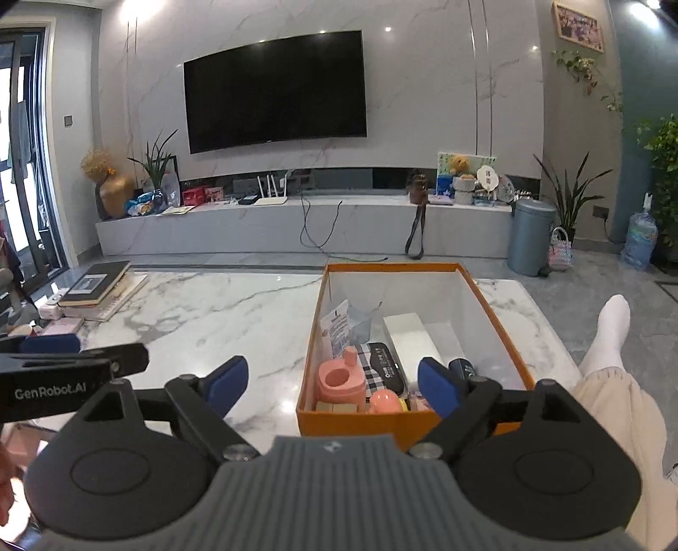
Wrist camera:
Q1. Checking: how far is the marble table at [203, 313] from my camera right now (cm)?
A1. 58.8 centimeters.

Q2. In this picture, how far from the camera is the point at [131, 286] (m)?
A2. 0.685 meters.

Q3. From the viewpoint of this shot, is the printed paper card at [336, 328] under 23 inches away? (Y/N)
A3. Y.

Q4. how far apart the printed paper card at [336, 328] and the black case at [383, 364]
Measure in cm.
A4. 8.8 centimeters.

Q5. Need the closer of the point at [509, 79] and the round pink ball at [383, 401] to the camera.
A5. The round pink ball at [383, 401].

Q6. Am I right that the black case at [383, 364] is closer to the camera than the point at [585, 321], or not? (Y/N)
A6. Y.

